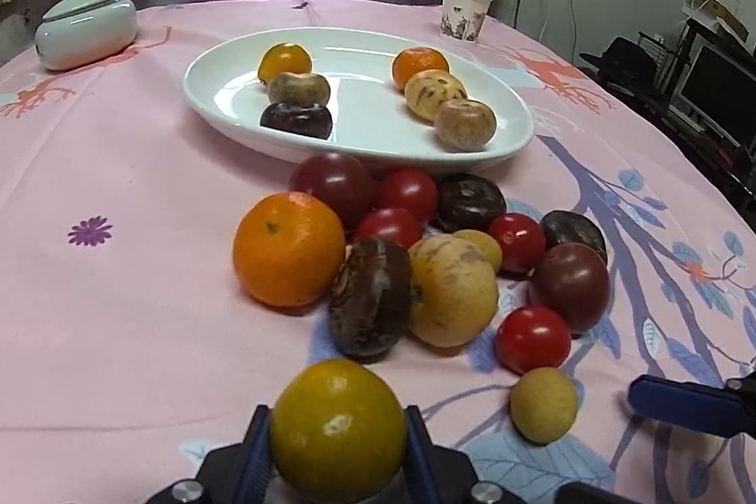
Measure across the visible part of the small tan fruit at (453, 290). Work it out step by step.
Actual size: about 4.1 cm
Opposite edges: (453, 235), (454, 347)
Apparent size = sqrt((454 - 453)^2 + (347 - 235)^2) = 112 px
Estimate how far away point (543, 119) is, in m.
0.324
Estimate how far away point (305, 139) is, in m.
0.181
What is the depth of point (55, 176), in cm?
20.7
